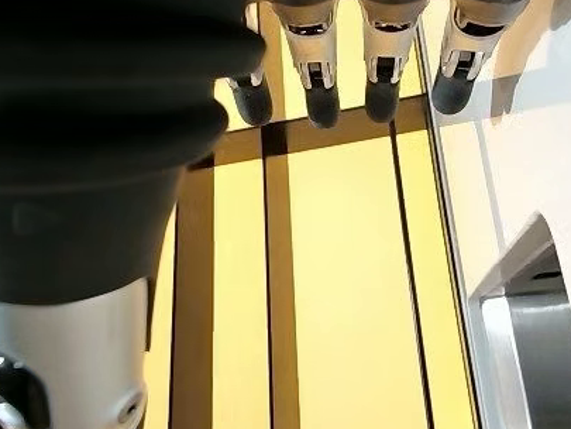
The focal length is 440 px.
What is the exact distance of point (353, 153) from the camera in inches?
33.21

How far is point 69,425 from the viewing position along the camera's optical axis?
0.243 feet

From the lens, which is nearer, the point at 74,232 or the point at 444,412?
the point at 74,232

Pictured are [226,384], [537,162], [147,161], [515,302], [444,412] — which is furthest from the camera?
[226,384]

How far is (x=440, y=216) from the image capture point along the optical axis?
29.52 inches

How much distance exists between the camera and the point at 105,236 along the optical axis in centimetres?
6.4

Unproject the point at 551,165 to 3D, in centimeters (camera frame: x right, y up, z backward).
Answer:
(8.3, 1.5, -13.3)

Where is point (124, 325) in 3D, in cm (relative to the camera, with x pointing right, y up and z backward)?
(-2.6, -1.8, -7.3)

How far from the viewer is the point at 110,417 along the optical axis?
0.077m

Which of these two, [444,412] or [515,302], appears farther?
[444,412]

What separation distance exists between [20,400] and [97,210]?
3.5cm

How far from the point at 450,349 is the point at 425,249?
0.559 feet

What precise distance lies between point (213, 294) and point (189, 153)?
800 millimetres

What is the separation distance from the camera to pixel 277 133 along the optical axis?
0.864m

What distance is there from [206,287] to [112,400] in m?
0.788

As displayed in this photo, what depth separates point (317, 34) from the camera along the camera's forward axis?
0.422 ft

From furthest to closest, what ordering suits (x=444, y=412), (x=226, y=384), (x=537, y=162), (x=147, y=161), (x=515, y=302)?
(x=226, y=384) → (x=444, y=412) → (x=515, y=302) → (x=537, y=162) → (x=147, y=161)

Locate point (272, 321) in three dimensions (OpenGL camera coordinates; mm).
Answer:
(-22, -193, -795)

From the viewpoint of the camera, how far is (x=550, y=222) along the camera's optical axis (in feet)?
0.450

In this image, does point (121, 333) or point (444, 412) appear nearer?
point (121, 333)

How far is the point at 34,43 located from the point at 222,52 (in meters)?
0.022

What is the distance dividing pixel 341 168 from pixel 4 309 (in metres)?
0.796

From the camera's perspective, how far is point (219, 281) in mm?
852
